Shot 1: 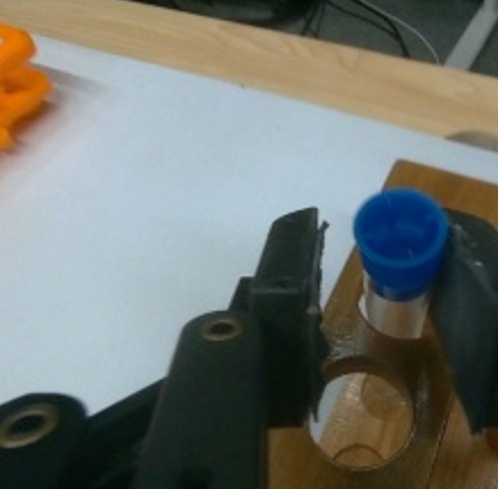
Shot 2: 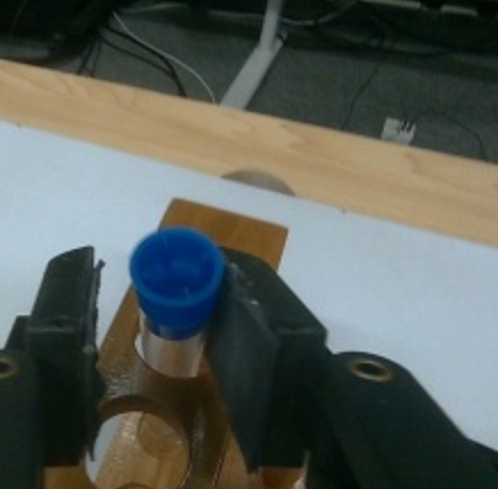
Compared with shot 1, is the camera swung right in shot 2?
yes
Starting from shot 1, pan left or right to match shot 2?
right
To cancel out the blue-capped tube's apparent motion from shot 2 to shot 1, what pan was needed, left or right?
right
